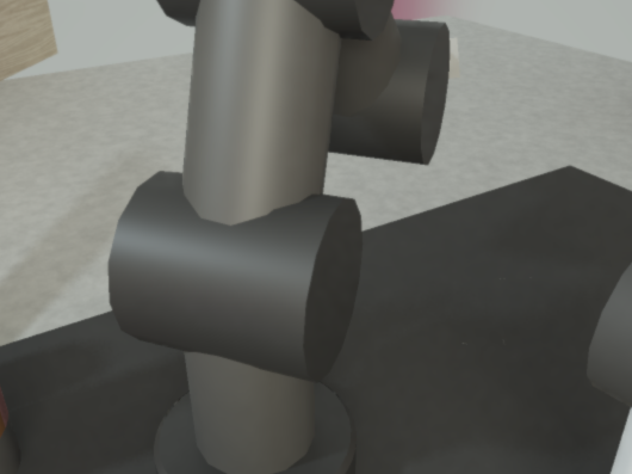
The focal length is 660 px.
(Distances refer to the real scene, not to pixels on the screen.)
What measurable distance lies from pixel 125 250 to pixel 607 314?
0.802ft

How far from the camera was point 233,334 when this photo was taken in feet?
1.14

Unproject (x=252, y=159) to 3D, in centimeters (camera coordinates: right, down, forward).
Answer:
(-3.3, -4.0, 34.5)

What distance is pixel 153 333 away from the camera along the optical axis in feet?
1.23

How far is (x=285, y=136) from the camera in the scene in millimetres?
347

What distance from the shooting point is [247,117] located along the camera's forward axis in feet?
1.12

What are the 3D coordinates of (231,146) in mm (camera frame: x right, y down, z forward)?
(-44, -47, 345)

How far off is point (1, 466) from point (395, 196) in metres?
2.44

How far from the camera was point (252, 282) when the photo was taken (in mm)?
337

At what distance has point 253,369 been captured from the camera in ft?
1.25

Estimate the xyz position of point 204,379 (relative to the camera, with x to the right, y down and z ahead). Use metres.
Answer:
(-0.066, 0.084, 0.394)

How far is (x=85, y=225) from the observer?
2609 mm

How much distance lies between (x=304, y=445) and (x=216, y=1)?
0.910ft

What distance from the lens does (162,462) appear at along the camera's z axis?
1.427ft

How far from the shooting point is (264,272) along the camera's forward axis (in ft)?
1.10

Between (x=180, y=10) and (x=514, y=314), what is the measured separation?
0.42 meters
